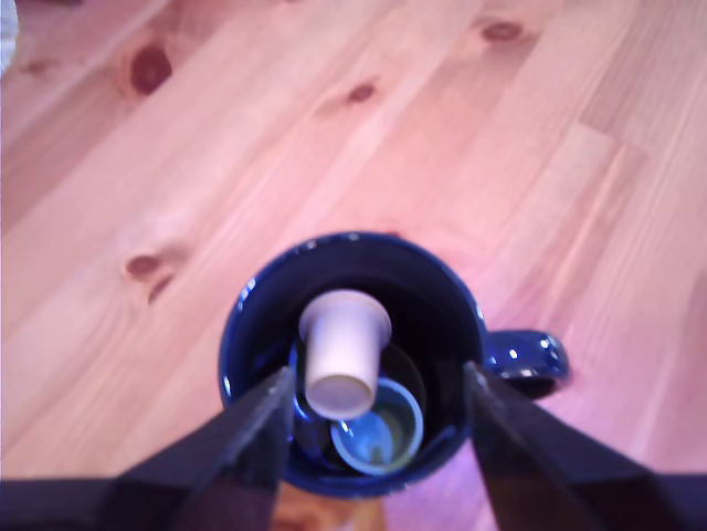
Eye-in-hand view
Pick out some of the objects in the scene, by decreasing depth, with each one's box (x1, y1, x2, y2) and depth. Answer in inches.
1. dark blue mug: [219, 232, 569, 498], 7.1 in
2. beige plastic cup: [299, 290, 391, 420], 7.0 in

